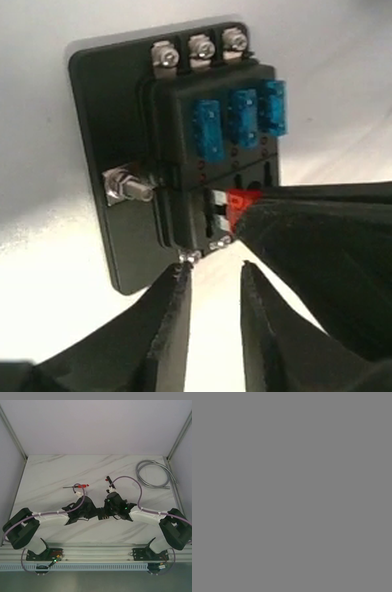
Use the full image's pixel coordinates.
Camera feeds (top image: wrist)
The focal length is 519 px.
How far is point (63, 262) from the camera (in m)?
0.17
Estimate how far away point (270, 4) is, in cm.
19.6
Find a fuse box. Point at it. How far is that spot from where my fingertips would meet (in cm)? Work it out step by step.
Where the fingertips would meet: at (193, 268), depth ≈ 15.0 cm
Fuse box: at (189, 152), depth ≈ 16.1 cm
Forward = object depth - fingertip depth = 16.1 - 15.0 = 1.1 cm
Right of the fingertips ≈ -0.2 cm
Down from the fingertips ≈ -3.5 cm
Straight-line distance = sqrt(forward^2 + right^2 + down^2) = sqrt(1.1^2 + (-0.2)^2 + (-3.5)^2) = 3.7 cm
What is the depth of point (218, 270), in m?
0.22
